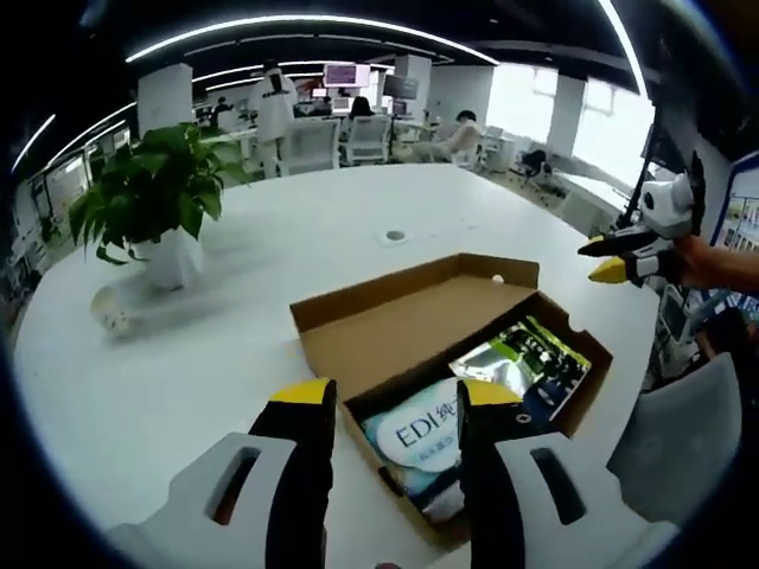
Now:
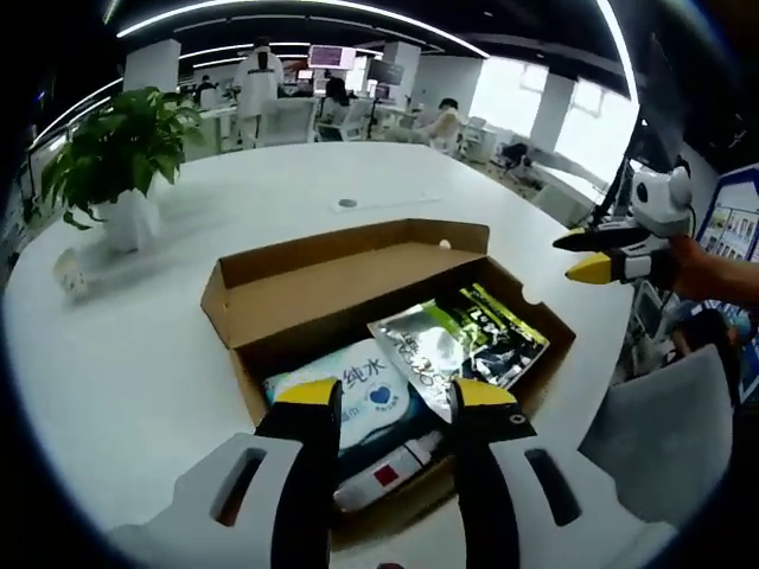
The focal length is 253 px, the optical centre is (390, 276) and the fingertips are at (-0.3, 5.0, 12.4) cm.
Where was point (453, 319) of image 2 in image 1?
[516, 352]
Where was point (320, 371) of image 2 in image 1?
[416, 407]
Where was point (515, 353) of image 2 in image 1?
[565, 377]
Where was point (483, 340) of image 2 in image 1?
[540, 368]
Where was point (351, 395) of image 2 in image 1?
[445, 427]
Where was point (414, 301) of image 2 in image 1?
[484, 339]
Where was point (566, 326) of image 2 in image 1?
[604, 349]
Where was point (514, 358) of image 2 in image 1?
[565, 381]
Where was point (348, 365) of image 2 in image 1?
[439, 402]
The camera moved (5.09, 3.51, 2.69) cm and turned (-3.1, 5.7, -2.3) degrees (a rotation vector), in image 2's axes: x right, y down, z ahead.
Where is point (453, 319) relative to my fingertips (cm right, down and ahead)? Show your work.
In image 1: (516, 352)
Lens distortion: too large to triangulate
Depth ≈ 24.1 cm
Right of the camera ≈ 6.2 cm
Down from the camera ≈ 4.3 cm
From the fingertips = (right, down, depth) − fingertips = (6.2, 4.3, 24.1) − (-0.3, 5.0, 12.4) = (6.5, -0.7, 11.7) cm
Between the fingers? no
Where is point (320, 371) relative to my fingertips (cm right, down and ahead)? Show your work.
In image 1: (416, 407)
Lens distortion: too large to triangulate
Depth ≈ 18.1 cm
Right of the camera ≈ -5.4 cm
Down from the camera ≈ 7.4 cm
From the fingertips = (right, down, depth) − fingertips = (-5.4, 7.4, 18.1) − (-0.3, 5.0, 12.4) = (-5.1, 2.4, 5.7) cm
Between the fingers? no
